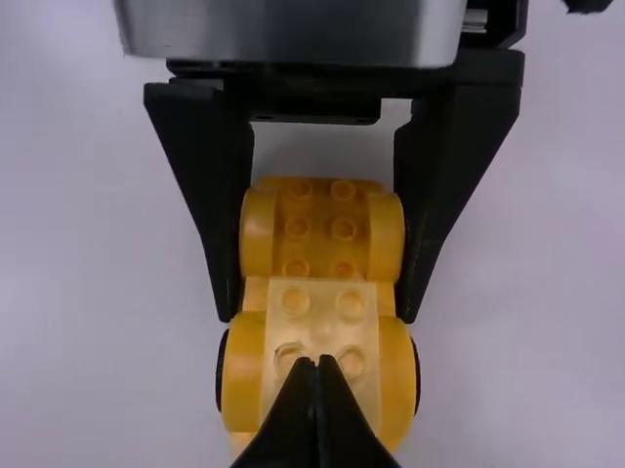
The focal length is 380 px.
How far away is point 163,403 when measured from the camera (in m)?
0.131

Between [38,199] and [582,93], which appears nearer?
[38,199]

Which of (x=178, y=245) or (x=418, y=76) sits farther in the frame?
(x=178, y=245)

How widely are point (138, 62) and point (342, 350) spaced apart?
0.189m

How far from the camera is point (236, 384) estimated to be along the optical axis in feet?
0.340

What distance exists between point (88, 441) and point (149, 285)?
0.055m

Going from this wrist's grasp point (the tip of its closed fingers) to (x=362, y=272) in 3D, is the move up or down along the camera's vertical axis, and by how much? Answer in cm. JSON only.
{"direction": "up", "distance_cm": 2.4}

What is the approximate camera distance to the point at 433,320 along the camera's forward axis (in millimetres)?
146

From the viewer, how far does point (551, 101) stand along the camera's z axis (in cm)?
20.0

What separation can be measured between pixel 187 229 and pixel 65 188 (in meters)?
0.060

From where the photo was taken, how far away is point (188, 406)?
130mm

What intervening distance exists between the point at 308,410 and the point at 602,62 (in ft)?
0.839

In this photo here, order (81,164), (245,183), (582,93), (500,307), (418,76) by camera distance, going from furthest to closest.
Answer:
(582,93), (81,164), (500,307), (245,183), (418,76)

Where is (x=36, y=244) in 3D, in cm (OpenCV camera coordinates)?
(-11.3, 0.2, 15.5)

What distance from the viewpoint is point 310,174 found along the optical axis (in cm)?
17.5

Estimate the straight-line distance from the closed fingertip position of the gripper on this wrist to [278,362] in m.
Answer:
0.013

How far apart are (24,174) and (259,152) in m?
0.105

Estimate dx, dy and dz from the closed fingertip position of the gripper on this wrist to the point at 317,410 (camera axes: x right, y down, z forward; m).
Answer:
(0.000, -0.005, -0.028)

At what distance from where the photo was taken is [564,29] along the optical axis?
0.742 feet

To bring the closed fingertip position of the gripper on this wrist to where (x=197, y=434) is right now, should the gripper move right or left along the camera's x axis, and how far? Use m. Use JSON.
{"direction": "left", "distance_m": 0.039}

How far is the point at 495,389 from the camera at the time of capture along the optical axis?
0.136 m

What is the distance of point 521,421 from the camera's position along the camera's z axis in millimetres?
132

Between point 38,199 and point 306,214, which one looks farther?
point 38,199

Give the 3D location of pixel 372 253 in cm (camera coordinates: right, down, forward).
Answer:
(1.8, 0.4, 11.5)

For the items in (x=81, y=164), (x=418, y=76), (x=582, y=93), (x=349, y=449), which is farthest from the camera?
(x=582, y=93)

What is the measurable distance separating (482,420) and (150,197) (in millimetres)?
157

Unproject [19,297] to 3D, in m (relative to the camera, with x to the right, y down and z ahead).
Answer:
(-0.113, 0.023, 0.145)
